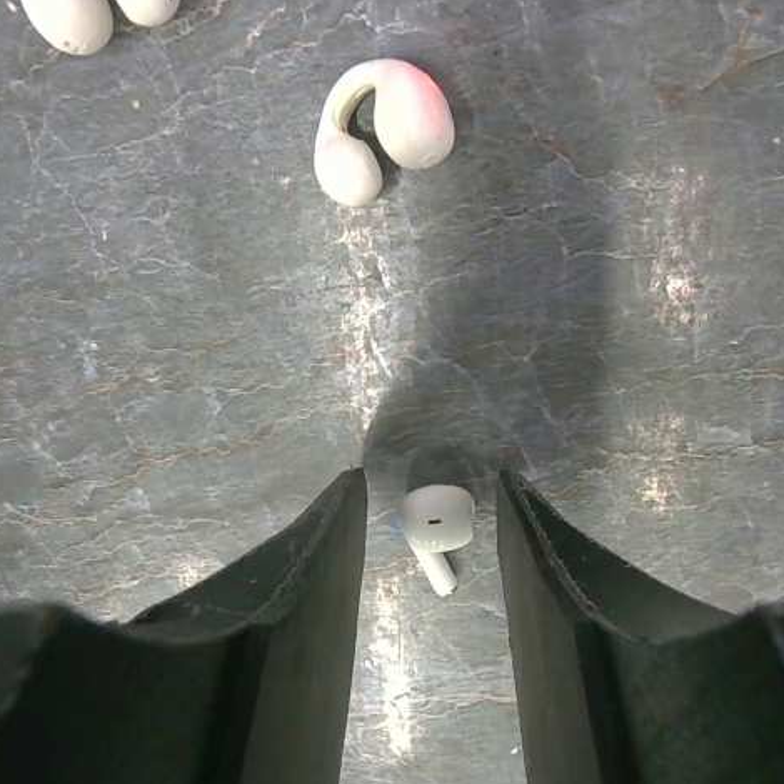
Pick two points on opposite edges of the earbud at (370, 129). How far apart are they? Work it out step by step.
Real size ≈ 2.6 cm
Edge pixels: (314, 161), (439, 90)
Size in the image = √((439 − 314)² + (161 − 90)²) = 144 px
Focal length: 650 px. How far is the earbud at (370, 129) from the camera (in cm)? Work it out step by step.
Depth = focal length × real size ÷ size in the image = 650 × 2.6 ÷ 144 = 11.7 cm
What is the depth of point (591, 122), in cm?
12.0
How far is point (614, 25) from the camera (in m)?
0.11
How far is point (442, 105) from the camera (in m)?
0.12
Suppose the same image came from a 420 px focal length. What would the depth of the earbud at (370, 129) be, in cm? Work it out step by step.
Depth = focal length × real size ÷ size in the image = 420 × 2.6 ÷ 144 = 7.6 cm
